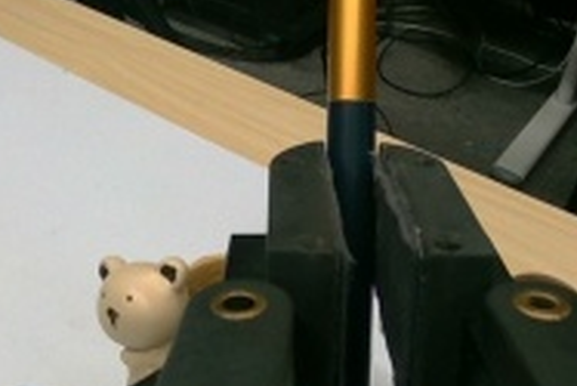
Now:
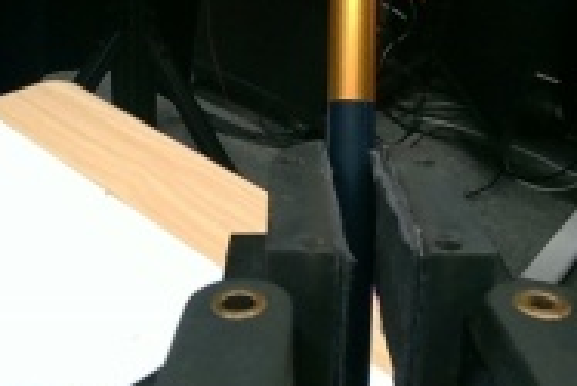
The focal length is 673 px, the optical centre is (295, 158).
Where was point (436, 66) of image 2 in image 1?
out of view
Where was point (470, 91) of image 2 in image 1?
out of view
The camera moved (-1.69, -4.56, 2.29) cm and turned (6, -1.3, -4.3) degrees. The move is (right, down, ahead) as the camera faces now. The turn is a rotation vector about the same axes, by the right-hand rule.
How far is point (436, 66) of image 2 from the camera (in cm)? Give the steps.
Same point in image 1: out of view, so can't triangulate
Estimated depth ~ 201.2 cm
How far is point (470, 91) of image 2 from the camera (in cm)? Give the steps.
Same point in image 1: out of view, so can't triangulate
Estimated depth ~ 197.3 cm
